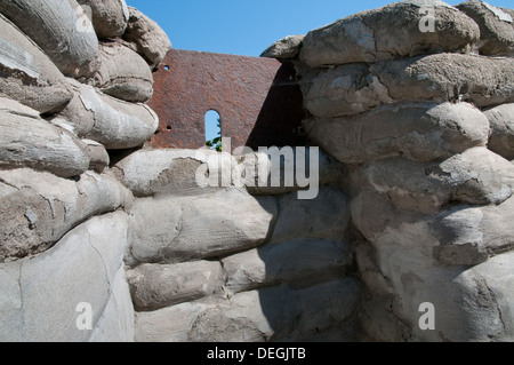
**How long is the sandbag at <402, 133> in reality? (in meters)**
About 0.540 meters.

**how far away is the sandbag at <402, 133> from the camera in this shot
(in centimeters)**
About 175.0 centimeters.

